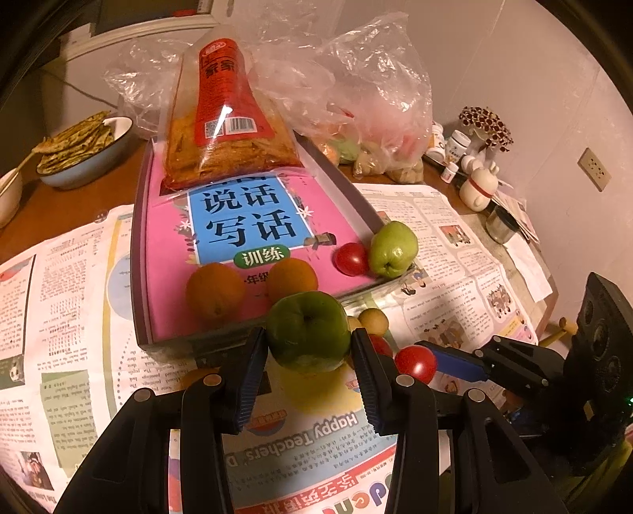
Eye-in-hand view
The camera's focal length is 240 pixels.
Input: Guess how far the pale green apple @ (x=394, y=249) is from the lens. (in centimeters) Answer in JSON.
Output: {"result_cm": 18.1}
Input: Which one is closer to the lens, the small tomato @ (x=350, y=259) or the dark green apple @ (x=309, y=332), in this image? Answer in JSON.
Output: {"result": "dark green apple"}
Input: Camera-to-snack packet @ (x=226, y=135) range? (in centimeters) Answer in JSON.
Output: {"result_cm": 22.8}
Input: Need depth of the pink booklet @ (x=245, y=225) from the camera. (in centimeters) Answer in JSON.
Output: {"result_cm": 22.8}
